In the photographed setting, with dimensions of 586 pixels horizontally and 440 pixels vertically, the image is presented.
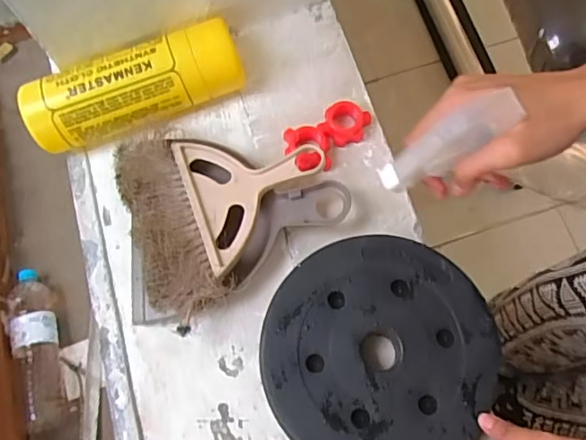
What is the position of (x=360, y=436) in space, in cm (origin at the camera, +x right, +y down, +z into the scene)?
(4.9, 15.7, 39.9)

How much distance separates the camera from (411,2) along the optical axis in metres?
1.236

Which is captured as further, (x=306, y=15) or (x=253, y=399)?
(x=306, y=15)

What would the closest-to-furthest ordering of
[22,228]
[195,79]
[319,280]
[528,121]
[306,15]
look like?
1. [528,121]
2. [319,280]
3. [195,79]
4. [306,15]
5. [22,228]

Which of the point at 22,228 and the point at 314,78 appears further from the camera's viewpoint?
the point at 22,228

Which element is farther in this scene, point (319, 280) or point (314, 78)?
point (314, 78)

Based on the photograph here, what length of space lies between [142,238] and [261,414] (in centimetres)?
16.8

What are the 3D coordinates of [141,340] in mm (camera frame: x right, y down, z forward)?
(-126, 100, 462)

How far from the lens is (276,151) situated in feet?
1.658

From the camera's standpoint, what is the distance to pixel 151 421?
1.450 feet

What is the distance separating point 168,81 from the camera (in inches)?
18.76

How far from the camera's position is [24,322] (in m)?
1.041

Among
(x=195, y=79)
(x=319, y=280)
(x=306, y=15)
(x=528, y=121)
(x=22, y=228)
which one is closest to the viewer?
(x=528, y=121)

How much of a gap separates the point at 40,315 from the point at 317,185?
2.628 ft

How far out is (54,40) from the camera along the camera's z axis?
0.465 meters

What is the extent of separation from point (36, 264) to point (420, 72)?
91.3cm

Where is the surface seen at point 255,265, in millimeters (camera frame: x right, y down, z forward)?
(-32, 39, 468)

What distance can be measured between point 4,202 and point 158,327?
93.3 cm

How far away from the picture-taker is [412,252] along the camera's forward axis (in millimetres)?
442

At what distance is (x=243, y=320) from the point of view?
46.1cm

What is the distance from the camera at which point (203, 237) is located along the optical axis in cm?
44.9

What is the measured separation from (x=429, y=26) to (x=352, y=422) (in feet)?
3.417

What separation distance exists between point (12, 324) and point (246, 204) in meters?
0.788
